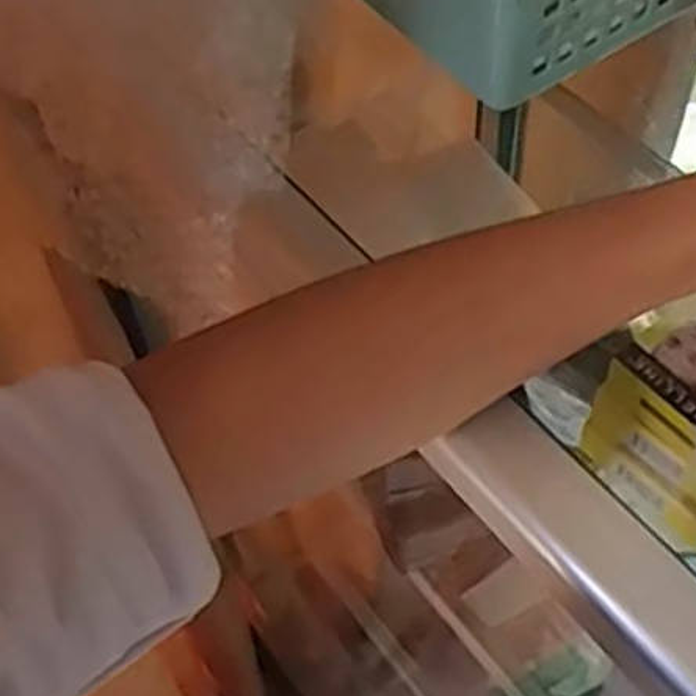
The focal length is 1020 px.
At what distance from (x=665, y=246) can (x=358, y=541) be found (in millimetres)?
972

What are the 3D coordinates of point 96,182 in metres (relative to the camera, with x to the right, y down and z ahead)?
(-0.116, -0.076, 0.465)

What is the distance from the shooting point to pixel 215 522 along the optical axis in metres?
0.329

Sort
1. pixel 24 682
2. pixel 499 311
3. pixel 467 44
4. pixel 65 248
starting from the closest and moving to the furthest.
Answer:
1. pixel 24 682
2. pixel 499 311
3. pixel 467 44
4. pixel 65 248

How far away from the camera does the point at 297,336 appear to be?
0.321 meters

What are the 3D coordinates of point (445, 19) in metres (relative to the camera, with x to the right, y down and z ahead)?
(0.039, -0.131, 0.394)

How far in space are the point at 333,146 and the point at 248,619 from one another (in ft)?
1.926

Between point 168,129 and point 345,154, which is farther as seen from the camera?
point 345,154

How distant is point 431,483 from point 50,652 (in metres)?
0.233

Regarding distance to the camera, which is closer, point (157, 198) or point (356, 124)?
point (157, 198)

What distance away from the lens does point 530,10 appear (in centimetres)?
38.9

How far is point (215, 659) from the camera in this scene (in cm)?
113.5

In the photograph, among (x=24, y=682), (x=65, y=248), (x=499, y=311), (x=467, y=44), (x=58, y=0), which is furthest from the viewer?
(x=65, y=248)

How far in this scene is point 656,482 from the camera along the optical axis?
55.4cm

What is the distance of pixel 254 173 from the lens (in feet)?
1.347

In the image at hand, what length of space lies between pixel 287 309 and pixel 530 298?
0.255ft

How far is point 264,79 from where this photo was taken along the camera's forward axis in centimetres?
40.3

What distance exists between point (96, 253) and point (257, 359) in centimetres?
20.9

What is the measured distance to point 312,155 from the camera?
756mm

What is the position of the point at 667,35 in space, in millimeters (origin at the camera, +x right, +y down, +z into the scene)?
(243, -238, 747)

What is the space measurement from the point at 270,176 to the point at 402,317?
0.405ft

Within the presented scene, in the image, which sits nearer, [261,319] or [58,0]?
[261,319]

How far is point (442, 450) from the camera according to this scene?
34.8 centimetres
